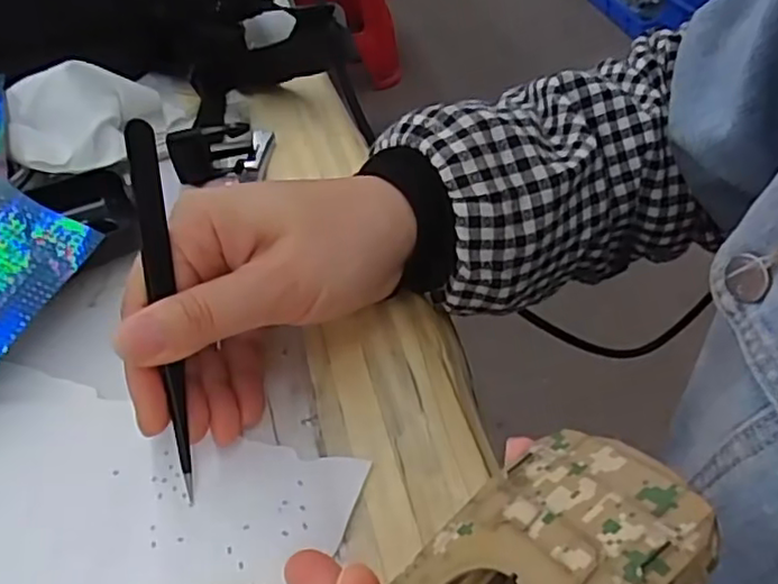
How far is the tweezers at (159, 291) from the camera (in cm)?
24.2
